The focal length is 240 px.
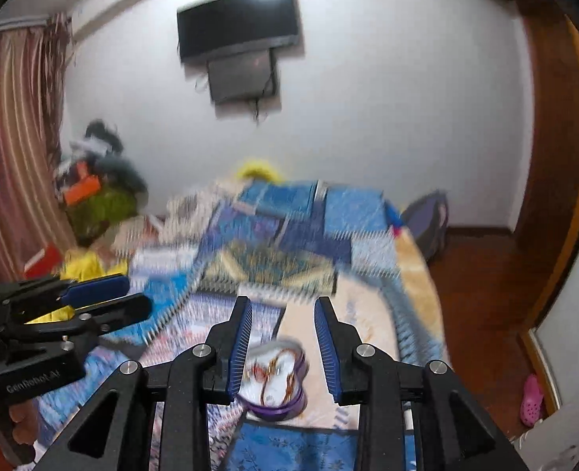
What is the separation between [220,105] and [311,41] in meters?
0.68

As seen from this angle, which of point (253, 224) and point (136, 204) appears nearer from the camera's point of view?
point (253, 224)

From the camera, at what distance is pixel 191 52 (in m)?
1.08

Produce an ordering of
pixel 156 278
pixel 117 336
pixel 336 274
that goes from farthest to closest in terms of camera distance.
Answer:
1. pixel 156 278
2. pixel 336 274
3. pixel 117 336

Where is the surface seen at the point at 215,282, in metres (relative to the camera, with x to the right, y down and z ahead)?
(-0.130, 0.083, 0.412)

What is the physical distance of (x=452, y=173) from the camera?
4.449ft

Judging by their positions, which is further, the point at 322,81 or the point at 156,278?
the point at 322,81

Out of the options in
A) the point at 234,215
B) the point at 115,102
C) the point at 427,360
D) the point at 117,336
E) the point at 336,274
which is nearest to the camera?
the point at 427,360

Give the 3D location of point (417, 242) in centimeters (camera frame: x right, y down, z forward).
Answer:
(71.2, 3.5, 122.4)

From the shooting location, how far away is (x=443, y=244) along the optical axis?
49.55 inches

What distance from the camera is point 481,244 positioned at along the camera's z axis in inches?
57.29

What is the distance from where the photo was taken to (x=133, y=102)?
1303mm

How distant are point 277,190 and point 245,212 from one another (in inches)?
8.63

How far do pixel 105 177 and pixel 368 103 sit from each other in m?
1.76

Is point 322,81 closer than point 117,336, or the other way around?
point 117,336

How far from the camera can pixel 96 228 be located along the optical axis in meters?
1.28

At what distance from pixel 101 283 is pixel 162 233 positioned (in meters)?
0.65

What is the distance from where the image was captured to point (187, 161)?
151.7cm

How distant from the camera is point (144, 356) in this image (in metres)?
0.27

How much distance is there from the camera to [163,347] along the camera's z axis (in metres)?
0.29

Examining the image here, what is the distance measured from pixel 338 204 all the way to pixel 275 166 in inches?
32.44

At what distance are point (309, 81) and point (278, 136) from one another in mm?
395

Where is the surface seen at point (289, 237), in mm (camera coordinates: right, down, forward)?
(-1, 5, 706)
